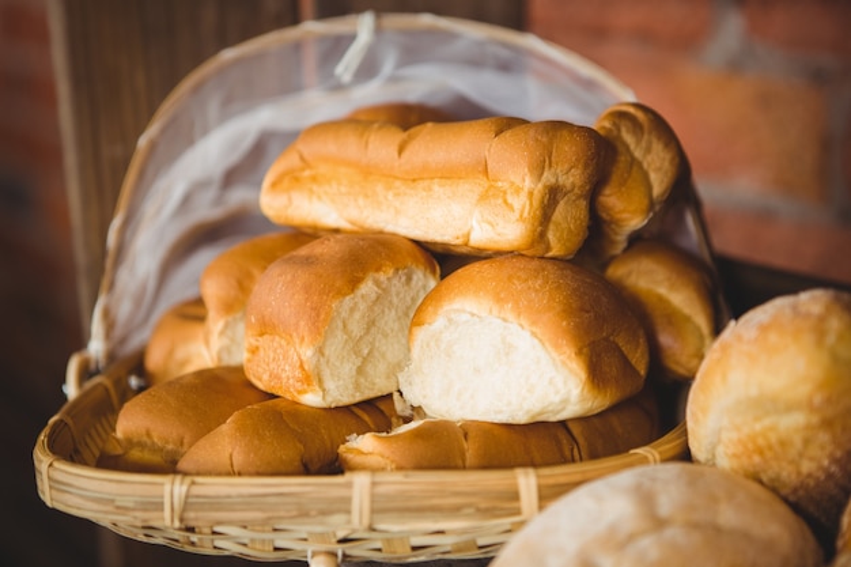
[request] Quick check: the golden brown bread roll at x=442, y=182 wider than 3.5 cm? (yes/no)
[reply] yes
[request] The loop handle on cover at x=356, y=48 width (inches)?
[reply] approx. 0.4 in
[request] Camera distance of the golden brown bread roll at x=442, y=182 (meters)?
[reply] approx. 0.694 m
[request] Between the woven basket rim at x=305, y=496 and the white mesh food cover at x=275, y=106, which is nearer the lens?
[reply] the woven basket rim
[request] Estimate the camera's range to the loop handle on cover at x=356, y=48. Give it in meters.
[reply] approx. 0.831 m
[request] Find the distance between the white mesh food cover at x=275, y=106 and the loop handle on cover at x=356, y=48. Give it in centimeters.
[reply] approx. 6.1 cm
